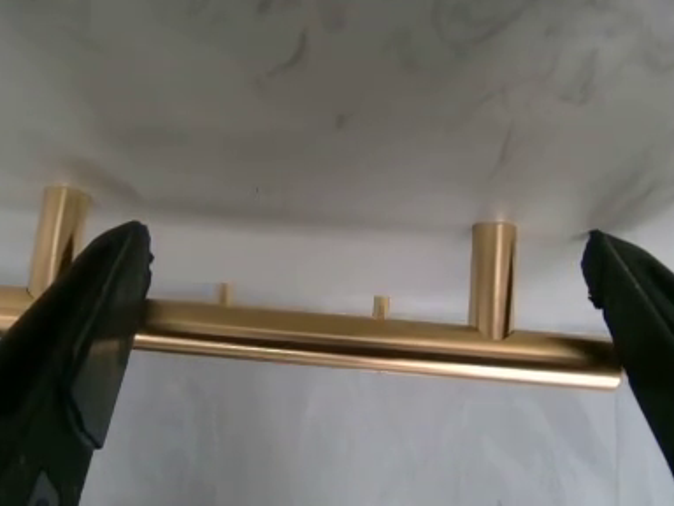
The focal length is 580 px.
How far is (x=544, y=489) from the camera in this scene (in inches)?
19.72

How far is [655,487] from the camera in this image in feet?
1.643

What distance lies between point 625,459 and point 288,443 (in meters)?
0.300

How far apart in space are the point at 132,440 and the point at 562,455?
0.385 meters

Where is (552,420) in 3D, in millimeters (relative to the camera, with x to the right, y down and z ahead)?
(193, 151, 512)

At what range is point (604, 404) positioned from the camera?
515mm

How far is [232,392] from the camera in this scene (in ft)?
1.689

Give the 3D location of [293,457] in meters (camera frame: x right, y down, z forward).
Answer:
(-0.039, 0.183, 0.506)

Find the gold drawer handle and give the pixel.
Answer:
(297, 331)

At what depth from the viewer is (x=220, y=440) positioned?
50.8 centimetres

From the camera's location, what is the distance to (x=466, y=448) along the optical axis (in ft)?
1.661

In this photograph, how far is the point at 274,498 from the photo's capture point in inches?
19.71

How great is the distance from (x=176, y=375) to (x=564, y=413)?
0.353 meters

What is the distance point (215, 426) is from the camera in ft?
1.672

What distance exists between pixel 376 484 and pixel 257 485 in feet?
0.348
